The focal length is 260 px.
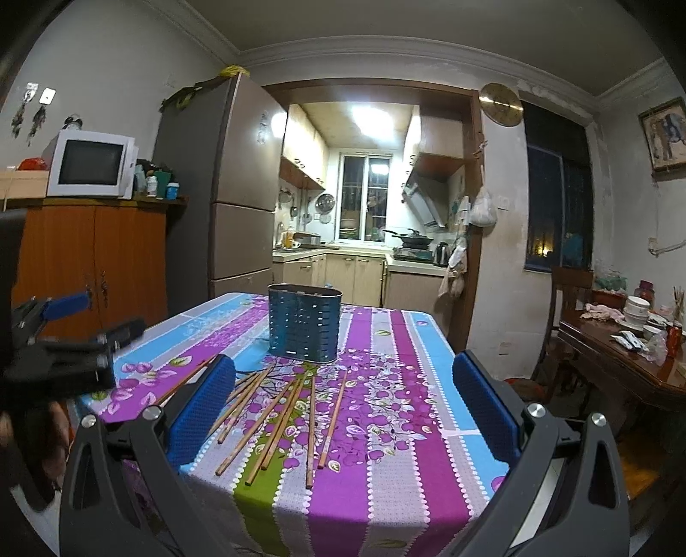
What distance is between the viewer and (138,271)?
869mm

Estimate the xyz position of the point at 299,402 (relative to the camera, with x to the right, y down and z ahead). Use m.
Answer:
(-0.071, 0.185, 0.377)

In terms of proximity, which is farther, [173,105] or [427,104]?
[427,104]

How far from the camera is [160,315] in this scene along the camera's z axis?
3.373 ft

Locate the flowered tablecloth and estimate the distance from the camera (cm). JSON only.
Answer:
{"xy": [386, 429], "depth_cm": 32.6}

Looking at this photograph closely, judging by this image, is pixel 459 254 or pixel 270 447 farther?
pixel 459 254

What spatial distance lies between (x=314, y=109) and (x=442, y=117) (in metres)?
1.391

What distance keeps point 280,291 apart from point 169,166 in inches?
47.31

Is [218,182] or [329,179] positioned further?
[329,179]

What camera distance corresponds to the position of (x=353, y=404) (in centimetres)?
38.4

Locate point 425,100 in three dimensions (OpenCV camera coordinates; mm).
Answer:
(599, -1363, 1537)

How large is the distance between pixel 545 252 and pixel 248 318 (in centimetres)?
195.5

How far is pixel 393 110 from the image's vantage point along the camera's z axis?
89.33 inches

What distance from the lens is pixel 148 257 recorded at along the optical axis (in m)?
0.921

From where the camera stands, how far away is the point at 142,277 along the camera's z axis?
2.933 ft

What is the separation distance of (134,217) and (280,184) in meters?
2.377

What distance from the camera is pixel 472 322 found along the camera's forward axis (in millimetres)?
1596

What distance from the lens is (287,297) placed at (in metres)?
0.495
